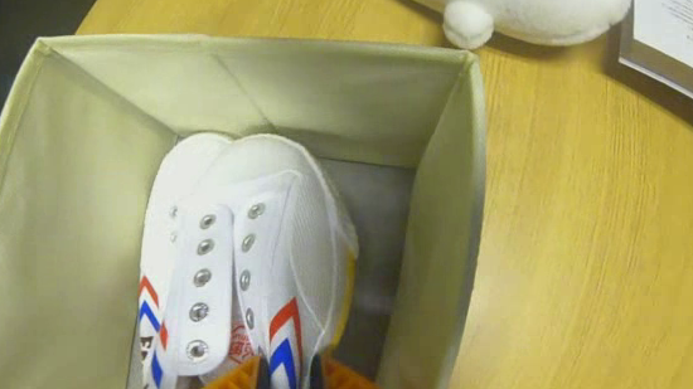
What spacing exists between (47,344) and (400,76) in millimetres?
224

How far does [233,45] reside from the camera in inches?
5.21

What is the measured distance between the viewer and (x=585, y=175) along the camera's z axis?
0.280 meters

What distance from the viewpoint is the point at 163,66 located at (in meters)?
0.157

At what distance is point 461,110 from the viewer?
0.134m

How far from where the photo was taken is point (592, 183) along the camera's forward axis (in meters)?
0.278

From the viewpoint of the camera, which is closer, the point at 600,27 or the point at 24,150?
the point at 24,150

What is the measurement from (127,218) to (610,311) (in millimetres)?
352

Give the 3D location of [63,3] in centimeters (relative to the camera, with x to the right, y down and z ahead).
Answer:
(-54.7, -45.2, 59.8)

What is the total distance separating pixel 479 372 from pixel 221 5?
419mm

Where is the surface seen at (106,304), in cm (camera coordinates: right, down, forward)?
(-14.8, 8.0, 21.9)

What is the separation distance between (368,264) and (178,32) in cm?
29.7

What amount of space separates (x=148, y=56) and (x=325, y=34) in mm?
208

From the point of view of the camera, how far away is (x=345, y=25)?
325mm

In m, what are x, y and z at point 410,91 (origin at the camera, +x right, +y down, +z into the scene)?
(0.025, -0.044, 0.150)

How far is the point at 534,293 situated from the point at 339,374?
0.197 meters

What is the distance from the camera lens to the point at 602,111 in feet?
0.948

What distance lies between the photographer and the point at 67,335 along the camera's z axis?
180mm

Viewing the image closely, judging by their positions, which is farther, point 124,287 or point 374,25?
point 374,25

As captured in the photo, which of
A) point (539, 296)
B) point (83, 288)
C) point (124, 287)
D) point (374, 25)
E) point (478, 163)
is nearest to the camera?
point (478, 163)

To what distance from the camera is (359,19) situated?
12.79 inches

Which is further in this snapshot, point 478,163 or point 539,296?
point 539,296

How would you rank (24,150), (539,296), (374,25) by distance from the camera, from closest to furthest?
(24,150)
(539,296)
(374,25)
